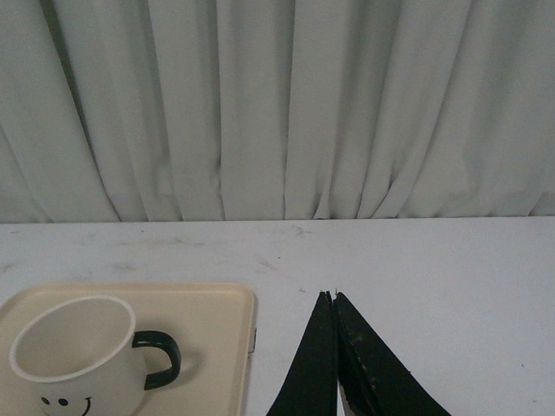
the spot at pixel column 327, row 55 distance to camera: 18.2 in
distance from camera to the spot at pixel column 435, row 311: 18.0 in
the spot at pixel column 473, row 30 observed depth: 18.0 in
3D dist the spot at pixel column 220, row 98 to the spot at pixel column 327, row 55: 5.7 in
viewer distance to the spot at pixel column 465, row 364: 15.4 in
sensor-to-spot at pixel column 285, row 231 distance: 24.1 in
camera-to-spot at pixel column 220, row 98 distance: 19.7 in
